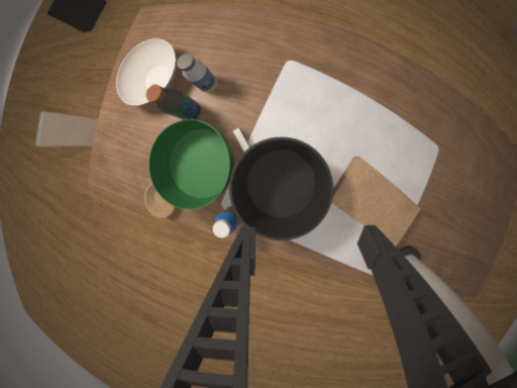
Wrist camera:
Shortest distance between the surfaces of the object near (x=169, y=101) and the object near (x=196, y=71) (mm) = 26 millimetres
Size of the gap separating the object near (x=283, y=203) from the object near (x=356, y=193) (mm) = 20 millimetres
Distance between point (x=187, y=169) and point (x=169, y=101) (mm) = 170 millimetres
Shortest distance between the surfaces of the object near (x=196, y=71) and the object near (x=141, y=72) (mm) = 37 millimetres
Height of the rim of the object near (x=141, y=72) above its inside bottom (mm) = 62 millimetres
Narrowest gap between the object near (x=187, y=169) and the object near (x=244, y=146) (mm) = 18 millimetres
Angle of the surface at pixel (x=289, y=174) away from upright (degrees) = 90 degrees
